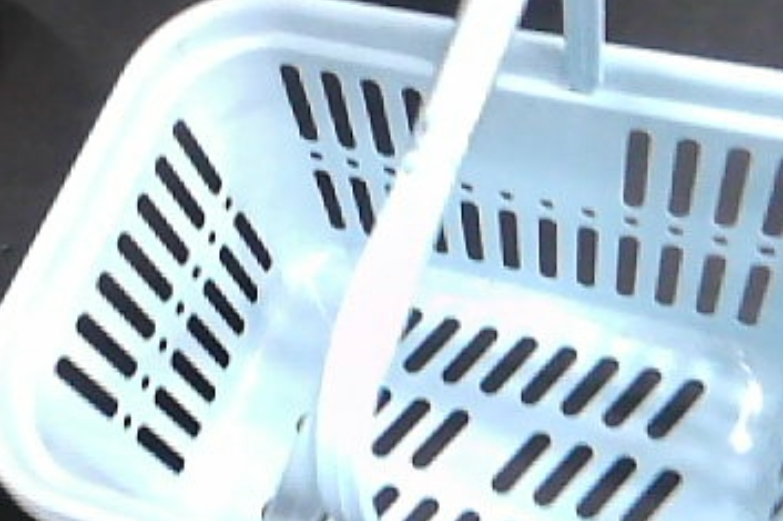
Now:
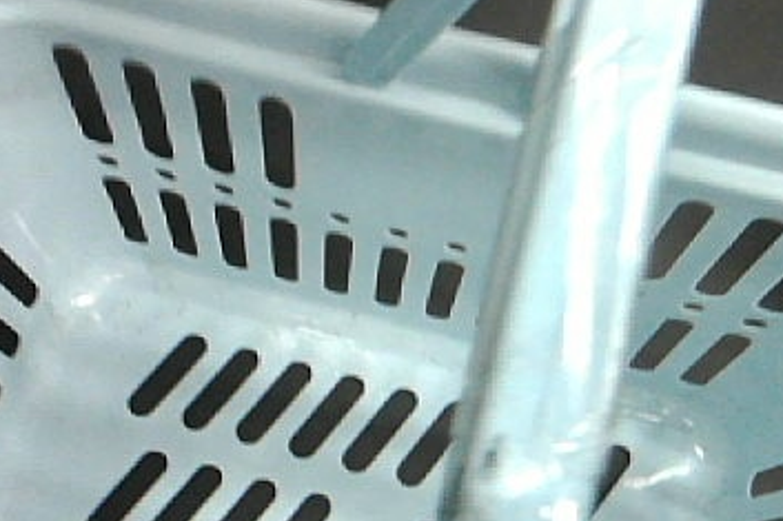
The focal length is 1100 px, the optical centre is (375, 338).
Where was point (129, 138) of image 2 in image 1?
[328, 134]
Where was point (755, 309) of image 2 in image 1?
[762, 237]
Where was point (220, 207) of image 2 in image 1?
[388, 187]
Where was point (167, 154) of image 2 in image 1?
[352, 145]
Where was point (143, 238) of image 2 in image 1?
[341, 223]
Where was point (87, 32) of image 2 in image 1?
[299, 53]
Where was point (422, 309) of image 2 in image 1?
[537, 269]
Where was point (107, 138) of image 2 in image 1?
[314, 136]
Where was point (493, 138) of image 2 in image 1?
[553, 104]
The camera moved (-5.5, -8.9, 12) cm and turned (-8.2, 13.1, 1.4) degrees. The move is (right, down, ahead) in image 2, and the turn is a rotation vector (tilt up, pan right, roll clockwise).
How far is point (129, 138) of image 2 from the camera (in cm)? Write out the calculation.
Match in image 1: (328, 134)
Lens distortion: small
With the camera's turn undone = (328, 134) rotated by (8.2, -13.1, -1.4) degrees = (54, -42)
Disparity in y = -42 − 138 = -180 px
Pixels from centre = -42 − 338 = -380 px
Depth = (focal length × move down − pixels from centre × move ahead) / disparity = (1100 × (-8.9) − (-380) × 12) / (-180) = (-9790 − (-4560)) / (-180) = -5230 / (-180) = 29.1 cm
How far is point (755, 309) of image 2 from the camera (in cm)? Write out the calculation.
Match in image 1: (762, 237)
Lens distortion: small
With the camera's turn undone = (762, 237) rotated by (8.2, -13.1, -1.4) degrees = (497, 78)
Disparity in x = 497 − 755 = -258 px
Pixels from centre = 497 − 375 = 122 px
Depth = (focal length × move right − pixels from centre × move ahead) / disparity = (1100 × (-5.5) − 122 × 12) / (-258) = (-6050 − 1464) / (-258) = -7514 / (-258) = 29.1 cm
